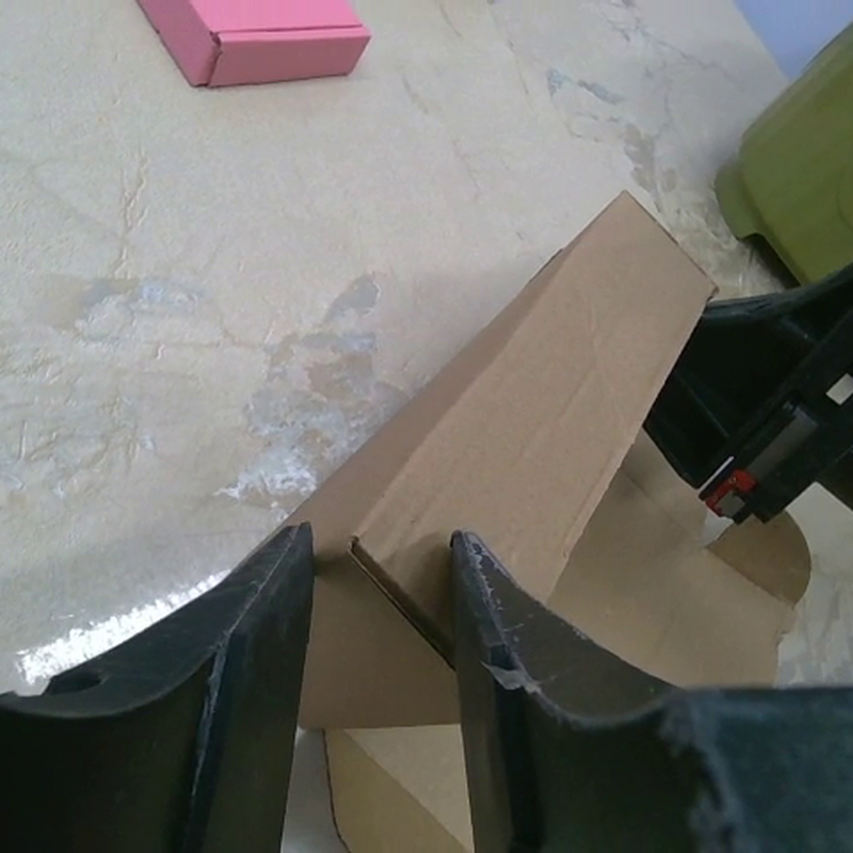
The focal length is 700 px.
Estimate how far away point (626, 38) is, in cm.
50.3
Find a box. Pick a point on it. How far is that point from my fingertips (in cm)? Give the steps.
Where the fingertips would meet: pixel (381, 546), depth: about 14.8 cm
Box: pixel (224, 43), depth: about 27.8 cm
Forward = object depth - fingertip depth = 27.8 - 14.8 = 13.0 cm
Right of the fingertips: about -7.1 cm
Down from the fingertips: about -18.2 cm
Total distance = sqrt(forward^2 + right^2 + down^2) = sqrt(13.0^2 + (-7.1)^2 + (-18.2)^2) = 23.5 cm
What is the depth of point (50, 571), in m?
0.20
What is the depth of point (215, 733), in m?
0.08
